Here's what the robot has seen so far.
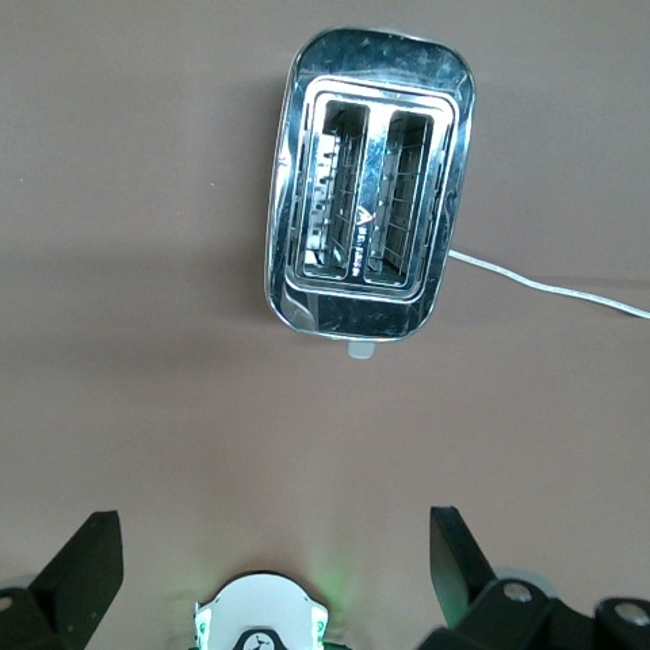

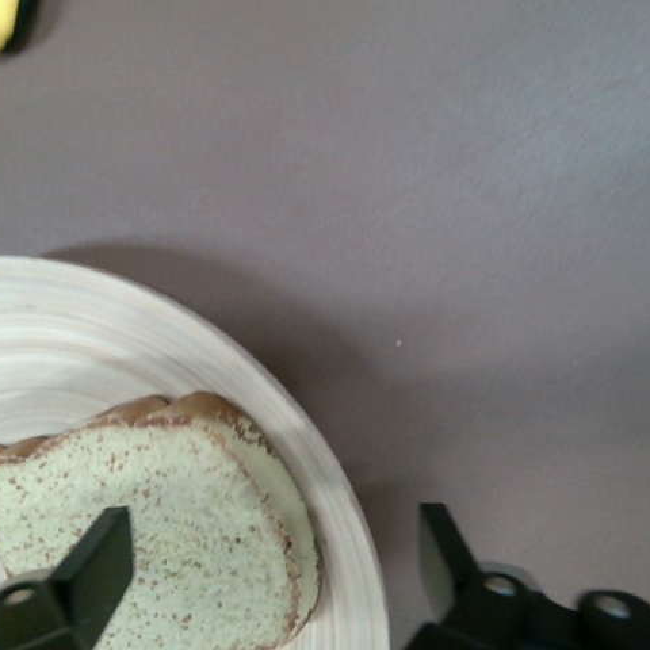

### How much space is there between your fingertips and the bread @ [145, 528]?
Approximately 5.9 cm

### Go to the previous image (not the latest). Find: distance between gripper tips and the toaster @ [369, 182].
Approximately 31.6 cm

